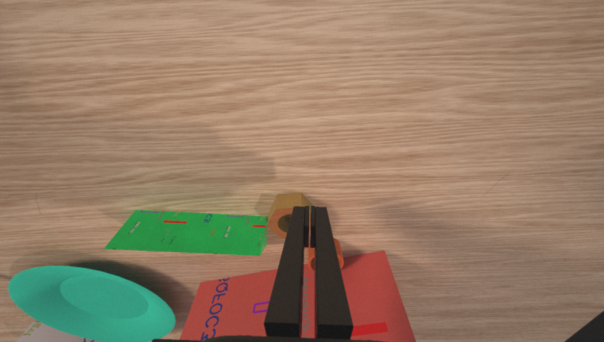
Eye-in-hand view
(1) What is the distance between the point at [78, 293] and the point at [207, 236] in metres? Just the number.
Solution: 0.202
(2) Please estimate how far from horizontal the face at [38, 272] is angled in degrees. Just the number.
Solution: 17
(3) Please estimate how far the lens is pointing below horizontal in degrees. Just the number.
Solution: 56
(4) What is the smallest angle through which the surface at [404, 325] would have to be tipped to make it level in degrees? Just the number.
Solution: 90
